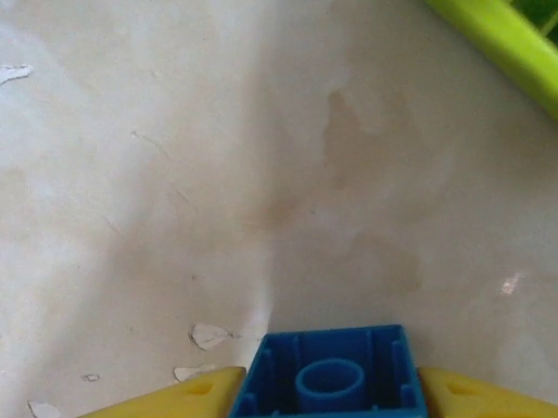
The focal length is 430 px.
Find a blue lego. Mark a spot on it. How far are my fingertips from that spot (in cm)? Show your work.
Where the fingertips would meet: pixel (332, 388), depth ≈ 9.3 cm
Blue lego: pixel (322, 417), depth ≈ 6.8 cm
Ahead = object depth − fingertip depth = 6.8 − 9.3 = -2.5 cm
Right of the fingertips ≈ -0.2 cm
Down from the fingertips ≈ -0.5 cm
Distance = √(ahead² + right² + down²) = √((-2.5)² + (-0.2)² + (-0.5)²) = 2.6 cm
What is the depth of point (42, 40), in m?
0.087
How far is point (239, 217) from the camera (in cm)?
9.2
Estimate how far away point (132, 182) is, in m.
0.092
